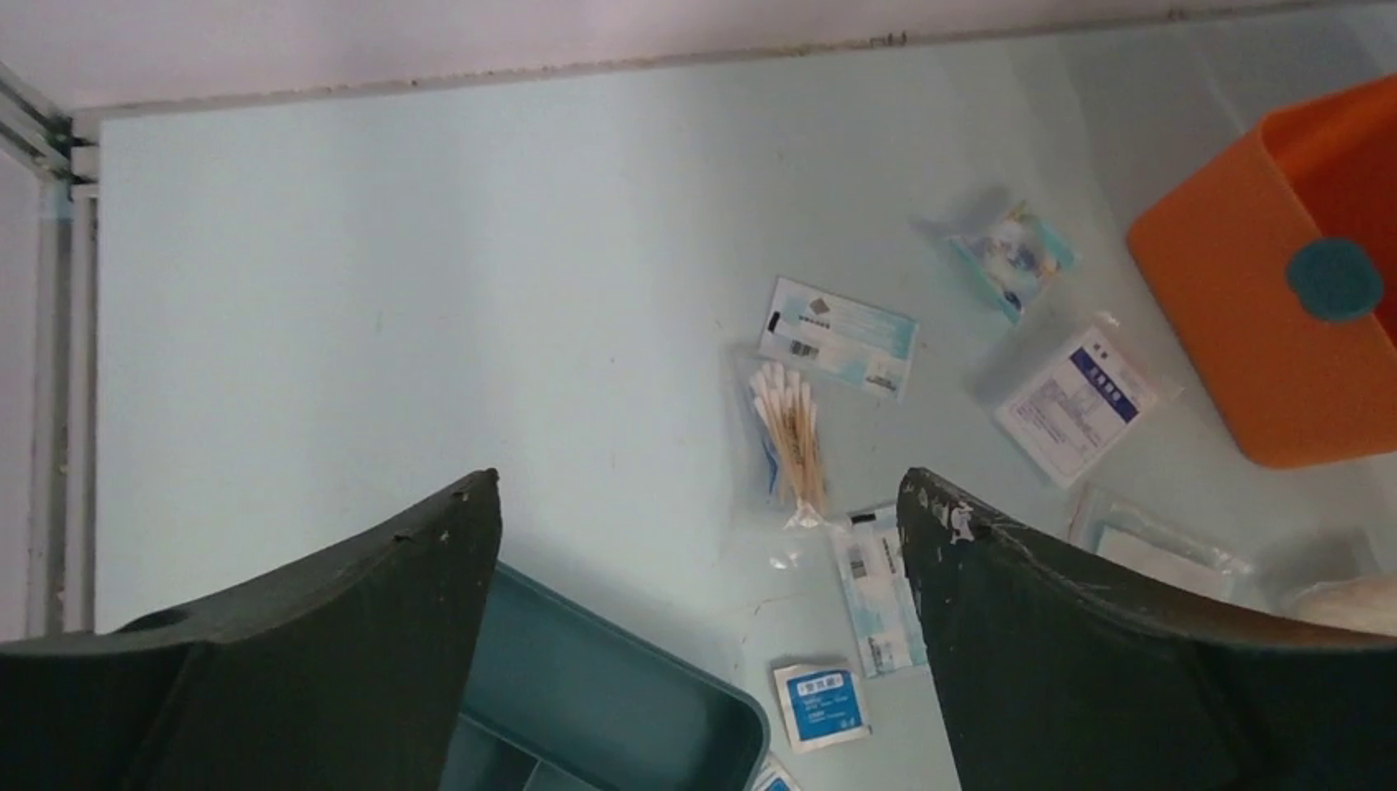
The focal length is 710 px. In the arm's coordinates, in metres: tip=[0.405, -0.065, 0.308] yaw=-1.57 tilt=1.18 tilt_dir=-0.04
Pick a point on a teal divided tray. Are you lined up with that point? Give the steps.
Teal divided tray: pixel (593, 712)
Spot straight below the gripper: (654, 577)
Gap right in the picture ≈ -0.034 m
Gap up in the picture ≈ -0.076 m
Picture right, in the arm's axes = (cos(yaw), sin(yaw)) = (cos(-1.57), sin(-1.57)) = (0.001, -1.000)
Picture up, in the arm's axes = (-sin(yaw), cos(yaw)) = (1.000, 0.001)
Move = gap right × picture right + gap up × picture up = -0.034 × (0.001, -1.000) + (-0.076) × (1.000, 0.001) = (-0.076, 0.034) m
Goal = tip + move = (0.405, -0.065) + (-0.076, 0.034) = (0.329, -0.031) m
Distance to move = √((-0.076)² + 0.034²) = 0.083 m
Lined up (within 0.02 m)? 0.083 ≥ 0.02, so no
